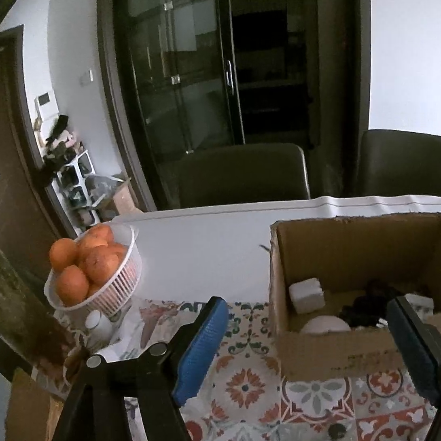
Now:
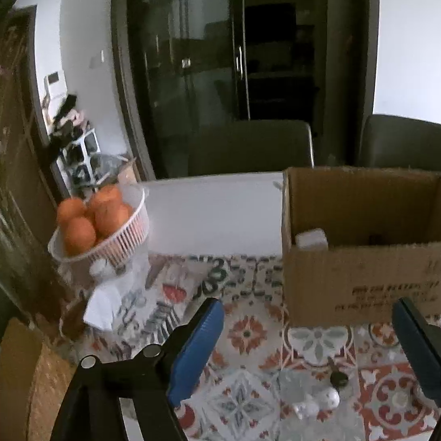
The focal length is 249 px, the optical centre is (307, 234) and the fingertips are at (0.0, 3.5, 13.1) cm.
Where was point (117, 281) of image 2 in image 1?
[113, 345]
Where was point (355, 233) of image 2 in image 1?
[352, 280]
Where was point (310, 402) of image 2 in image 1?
out of view
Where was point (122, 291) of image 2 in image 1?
[119, 352]
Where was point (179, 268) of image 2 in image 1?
[172, 324]
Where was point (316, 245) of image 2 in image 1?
[310, 298]
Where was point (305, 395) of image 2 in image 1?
out of view
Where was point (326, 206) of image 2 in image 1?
[319, 257]
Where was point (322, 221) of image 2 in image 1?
[316, 271]
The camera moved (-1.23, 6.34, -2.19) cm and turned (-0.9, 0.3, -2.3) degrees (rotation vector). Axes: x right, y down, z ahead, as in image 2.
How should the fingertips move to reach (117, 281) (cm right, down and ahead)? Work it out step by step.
In image 1: (113, 345)
Lens distortion: too large to triangulate
Depth ≈ 22.9 cm
Right of the camera ≈ -22.6 cm
Down from the camera ≈ 5.5 cm
From the fingertips = (right, down, depth) - fingertips = (-22.6, 5.5, 22.9) - (0.0, 3.5, 13.1) = (-22.6, 2.0, 9.8) cm
Between the fingers? no
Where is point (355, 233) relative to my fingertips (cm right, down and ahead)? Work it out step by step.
In image 1: (352, 280)
Lens distortion: small
With the camera's turn undone = (352, 280) rotated by (0.9, -0.3, 2.3) degrees = (349, 278)
Disparity in y = 278 - 233 = 45 px
Pixels from centre = 278 - 234 = 44 px
Depth = (focal length * move down - pixels from centre * move ahead) / disparity = (249 * 6.34 - 44 * (-2.19)) / 45 = (1578.66 - (-96.36)) / 45 = 1675.02 / 45 = 37.2 cm
Right of the camera = (x - centre x) * depth / focal length = (355 - 307) * 37.2 / 249 = 7.2 cm
Down from the camera = (y - centre y) * depth / focal length = (233 - 234) * 37.2 / 249 = -0.1 cm
From the fingertips = (right, down, depth) - fingertips = (7.2, -0.1, 37.2) - (0.0, 3.5, 13.1) = (7.2, -3.6, 24.1) cm
Between the fingers? no
